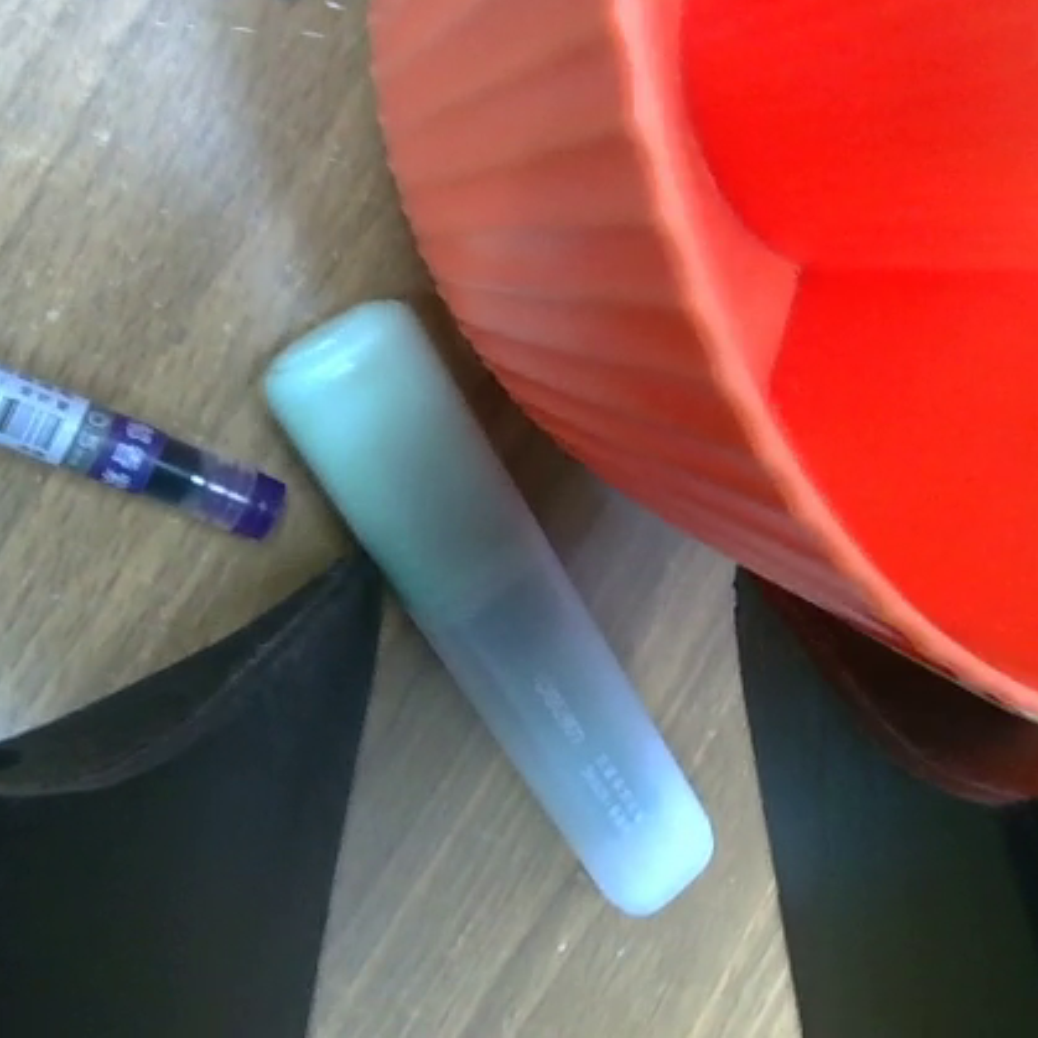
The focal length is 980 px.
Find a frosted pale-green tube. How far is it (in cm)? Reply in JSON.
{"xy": [496, 603], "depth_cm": 14.7}
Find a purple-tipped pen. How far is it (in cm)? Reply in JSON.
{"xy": [28, 414], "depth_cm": 12.2}
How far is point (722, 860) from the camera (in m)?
0.193
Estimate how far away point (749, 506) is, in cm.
7.5
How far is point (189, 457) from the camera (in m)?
0.133
